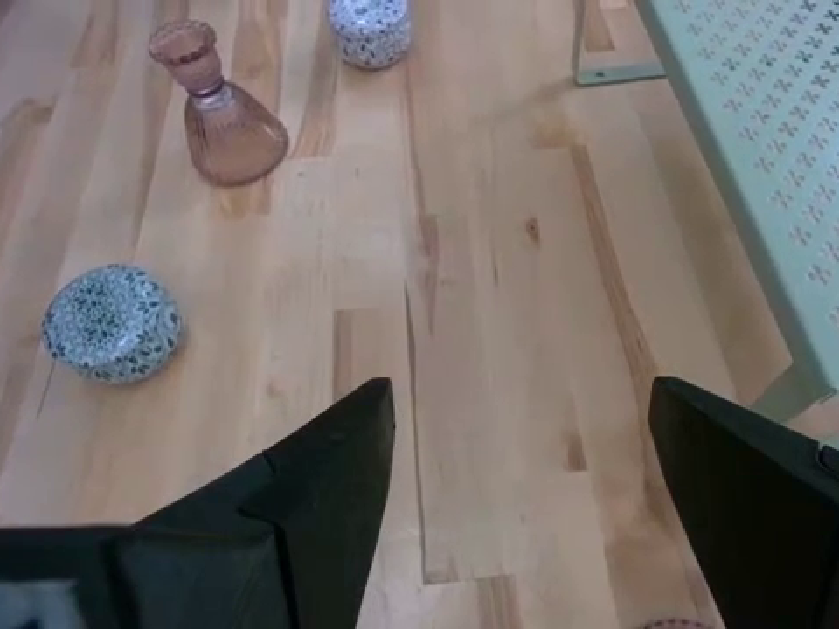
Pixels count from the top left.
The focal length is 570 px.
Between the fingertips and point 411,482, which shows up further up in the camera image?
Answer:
In the camera image, the fingertips appear further up.
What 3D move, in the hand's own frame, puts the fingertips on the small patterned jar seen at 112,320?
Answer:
Move 205 mm left, 52 mm down and 180 mm forward.
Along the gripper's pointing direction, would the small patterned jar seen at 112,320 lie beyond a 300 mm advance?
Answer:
No
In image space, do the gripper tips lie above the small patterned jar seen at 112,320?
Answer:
No.
